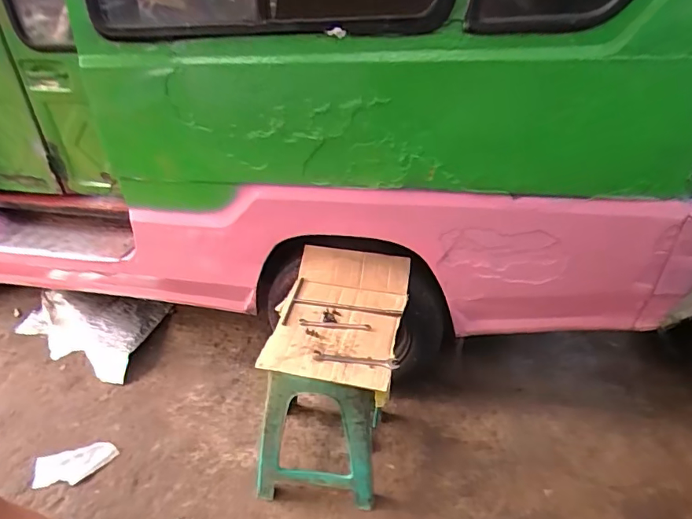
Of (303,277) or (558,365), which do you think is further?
(558,365)

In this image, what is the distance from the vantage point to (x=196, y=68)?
1.107m

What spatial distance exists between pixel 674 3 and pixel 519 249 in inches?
21.94

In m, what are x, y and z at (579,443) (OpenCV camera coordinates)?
(0.698, 0.550, 1.467)

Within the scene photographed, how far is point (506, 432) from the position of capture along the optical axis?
1.505 m

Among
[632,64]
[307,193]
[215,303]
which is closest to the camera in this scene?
[632,64]

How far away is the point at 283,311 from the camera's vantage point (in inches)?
49.82

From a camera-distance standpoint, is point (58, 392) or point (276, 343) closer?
point (276, 343)

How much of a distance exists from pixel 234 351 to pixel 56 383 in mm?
588

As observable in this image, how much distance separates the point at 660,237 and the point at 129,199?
1.353 meters

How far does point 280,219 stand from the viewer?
4.189ft

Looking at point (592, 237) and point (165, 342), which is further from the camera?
point (165, 342)

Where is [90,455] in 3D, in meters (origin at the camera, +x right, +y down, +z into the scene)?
(-0.739, 0.566, 1.419)

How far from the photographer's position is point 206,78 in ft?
3.658

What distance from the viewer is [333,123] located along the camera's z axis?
43.55 inches

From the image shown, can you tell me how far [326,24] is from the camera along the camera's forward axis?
0.961 metres

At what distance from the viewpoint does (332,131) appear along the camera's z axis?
3.674ft

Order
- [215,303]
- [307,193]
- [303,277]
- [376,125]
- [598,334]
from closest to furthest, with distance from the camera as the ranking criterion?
[376,125]
[307,193]
[303,277]
[215,303]
[598,334]

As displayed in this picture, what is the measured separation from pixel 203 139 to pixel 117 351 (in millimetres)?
893

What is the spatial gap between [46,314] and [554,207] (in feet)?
5.878

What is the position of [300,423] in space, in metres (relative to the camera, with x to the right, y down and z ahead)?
(-0.141, 0.510, 1.530)

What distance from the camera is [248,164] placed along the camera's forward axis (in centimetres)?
121.3

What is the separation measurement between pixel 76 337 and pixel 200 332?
421 millimetres
